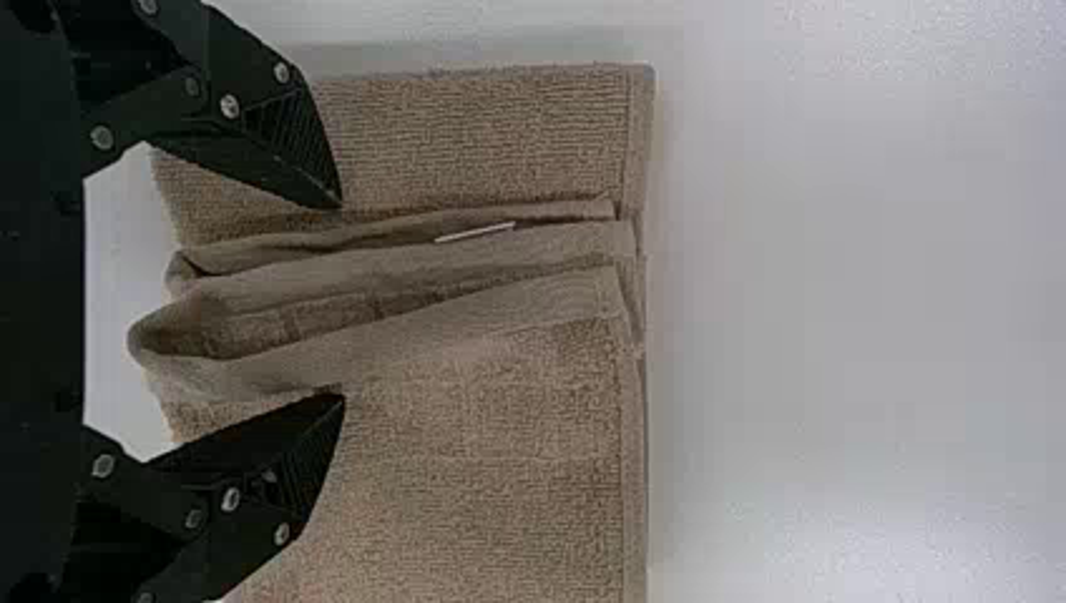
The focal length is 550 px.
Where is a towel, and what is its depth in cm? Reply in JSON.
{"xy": [471, 332], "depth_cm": 18.5}
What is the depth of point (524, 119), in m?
0.185
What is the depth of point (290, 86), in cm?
15.2
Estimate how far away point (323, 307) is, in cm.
19.2
